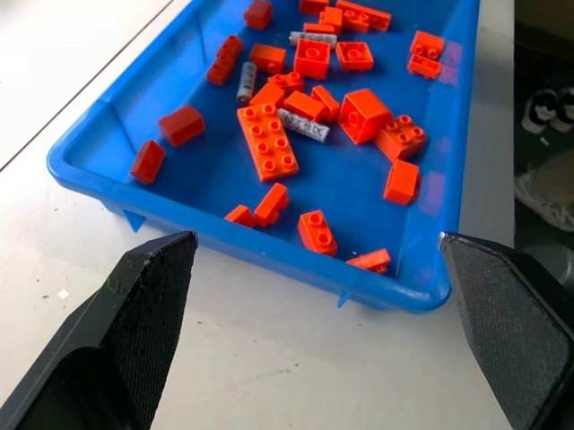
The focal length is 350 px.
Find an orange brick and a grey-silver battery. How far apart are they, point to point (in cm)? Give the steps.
Orange brick: at (267, 142), depth: about 26.2 cm
Grey-silver battery: at (291, 121), depth: about 28.0 cm
Gap across the image: about 2.8 cm
Depth gap = 28.0 - 26.2 = 1.8 cm
Straight-line distance = sqrt(gap across the image^2 + depth gap^2) = sqrt(2.8^2 + 1.8^2) = 3.3 cm
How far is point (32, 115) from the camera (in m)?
0.27
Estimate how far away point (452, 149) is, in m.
0.23
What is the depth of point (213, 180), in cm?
25.8
